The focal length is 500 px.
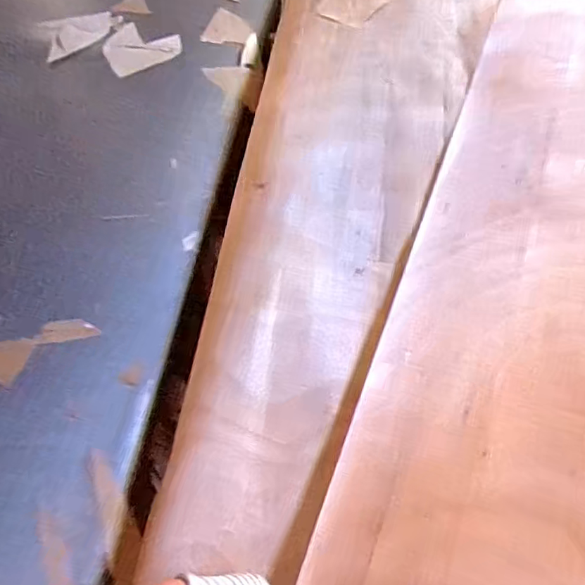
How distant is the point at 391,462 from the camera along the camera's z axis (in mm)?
561

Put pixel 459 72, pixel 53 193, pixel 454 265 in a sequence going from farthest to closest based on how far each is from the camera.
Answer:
1. pixel 459 72
2. pixel 53 193
3. pixel 454 265

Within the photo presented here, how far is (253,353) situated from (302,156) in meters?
0.375

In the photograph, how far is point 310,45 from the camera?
3.585ft

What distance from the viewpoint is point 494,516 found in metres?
0.491

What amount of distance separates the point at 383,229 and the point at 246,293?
0.231m

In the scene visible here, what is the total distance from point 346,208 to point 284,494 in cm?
43.1

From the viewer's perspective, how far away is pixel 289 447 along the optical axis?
620 millimetres

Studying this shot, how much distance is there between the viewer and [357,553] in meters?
0.517

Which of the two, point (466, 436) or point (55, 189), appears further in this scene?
point (55, 189)

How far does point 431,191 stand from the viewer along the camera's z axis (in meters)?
0.790

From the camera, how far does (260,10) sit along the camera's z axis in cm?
192.5

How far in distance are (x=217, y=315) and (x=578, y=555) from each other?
491mm

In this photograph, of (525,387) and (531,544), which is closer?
(531,544)

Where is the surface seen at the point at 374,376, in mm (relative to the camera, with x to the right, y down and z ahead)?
(103, 106, 630)

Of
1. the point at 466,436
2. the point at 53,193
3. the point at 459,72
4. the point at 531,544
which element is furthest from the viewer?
the point at 459,72

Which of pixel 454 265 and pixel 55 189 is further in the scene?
pixel 55 189

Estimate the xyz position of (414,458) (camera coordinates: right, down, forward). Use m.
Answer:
(0.136, 0.185, 0.557)

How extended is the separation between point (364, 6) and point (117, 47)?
64.8 centimetres

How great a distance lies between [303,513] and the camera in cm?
58.2

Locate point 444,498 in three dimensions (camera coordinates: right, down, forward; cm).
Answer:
(15.8, 21.3, 52.1)

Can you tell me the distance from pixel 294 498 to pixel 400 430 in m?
0.149

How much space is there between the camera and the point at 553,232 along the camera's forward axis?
0.682 metres
